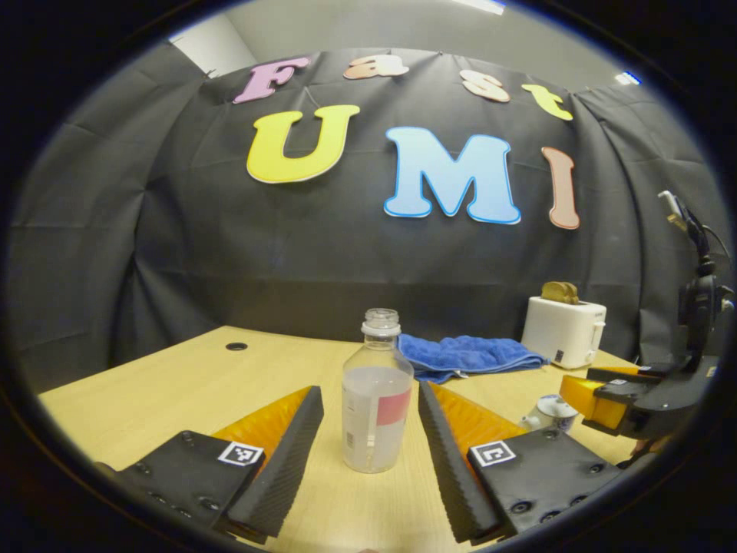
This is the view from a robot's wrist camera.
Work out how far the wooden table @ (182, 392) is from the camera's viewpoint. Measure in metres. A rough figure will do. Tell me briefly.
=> From where the picture was taken, the wooden table @ (182, 392) is about 0.28 m away.
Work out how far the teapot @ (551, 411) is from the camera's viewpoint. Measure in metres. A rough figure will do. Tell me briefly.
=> From where the picture was taken, the teapot @ (551, 411) is about 0.18 m away.
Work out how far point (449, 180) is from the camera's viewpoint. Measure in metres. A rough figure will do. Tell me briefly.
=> From where the picture was taken, point (449, 180) is about 0.58 m away.
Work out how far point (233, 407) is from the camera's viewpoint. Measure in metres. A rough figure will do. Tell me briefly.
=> From where the picture was taken, point (233, 407) is about 0.29 m away.
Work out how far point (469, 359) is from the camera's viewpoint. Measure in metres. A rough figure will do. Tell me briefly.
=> From where the picture was taken, point (469, 359) is about 0.45 m away.
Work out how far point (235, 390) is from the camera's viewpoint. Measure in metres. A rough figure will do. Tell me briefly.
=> From where the picture was taken, point (235, 390) is about 0.34 m away.
